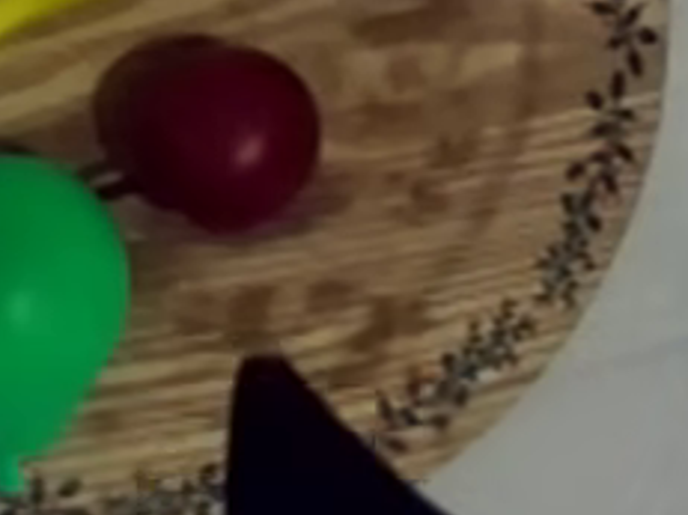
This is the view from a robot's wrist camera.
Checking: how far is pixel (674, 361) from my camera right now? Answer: 17.4 in.
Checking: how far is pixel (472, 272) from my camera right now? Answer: 15.1 in.
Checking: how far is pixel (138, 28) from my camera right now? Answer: 12.8 in.
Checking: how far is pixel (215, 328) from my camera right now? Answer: 14.0 in.
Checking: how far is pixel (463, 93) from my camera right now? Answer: 14.7 in.
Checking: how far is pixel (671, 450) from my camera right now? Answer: 17.8 in.
